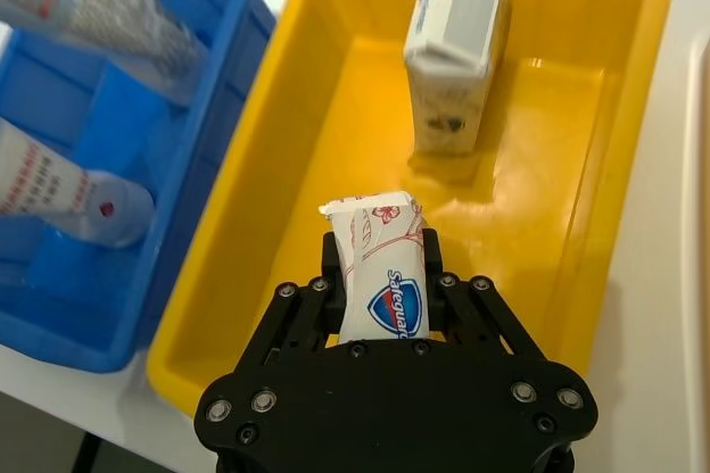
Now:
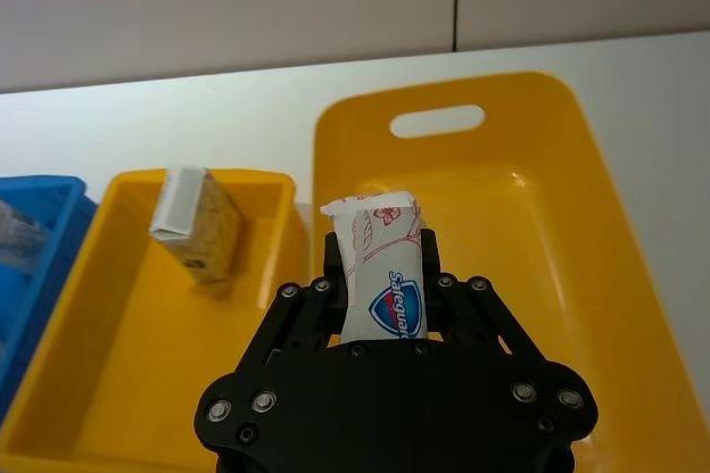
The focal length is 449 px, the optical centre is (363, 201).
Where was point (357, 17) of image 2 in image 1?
out of view
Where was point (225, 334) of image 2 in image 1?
[460, 241]
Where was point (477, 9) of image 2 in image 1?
out of view
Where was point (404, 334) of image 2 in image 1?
on the gripper
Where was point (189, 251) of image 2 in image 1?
[460, 100]
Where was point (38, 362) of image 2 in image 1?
[201, 243]
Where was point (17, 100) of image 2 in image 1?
out of view
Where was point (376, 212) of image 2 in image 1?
moved
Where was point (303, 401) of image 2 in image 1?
on the gripper
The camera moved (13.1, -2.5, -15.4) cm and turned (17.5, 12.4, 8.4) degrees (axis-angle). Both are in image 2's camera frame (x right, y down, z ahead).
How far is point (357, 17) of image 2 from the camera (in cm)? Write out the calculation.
Match in image 1: out of view, so can't triangulate
Depth ≈ 50.0 cm
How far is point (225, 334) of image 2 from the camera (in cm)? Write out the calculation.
Match in image 1: (460, 241)
Lens distortion: small
Corrected for the turn = (460, 241) rotated by (-17.5, -12.4, -8.4) degrees = (380, 376)
Parallax in x = 380 - 225 = 155 px
Pixels from centre = 380 - 363 = 17 px
Depth = (focal length × move right - pixels from centre × move ahead) / parallax = (449 × 13.1 - 17 × (-15.4)) / 155 = (5881.9 - (-261.8)) / 155 = 6143.7 / 155 = 39.6 cm
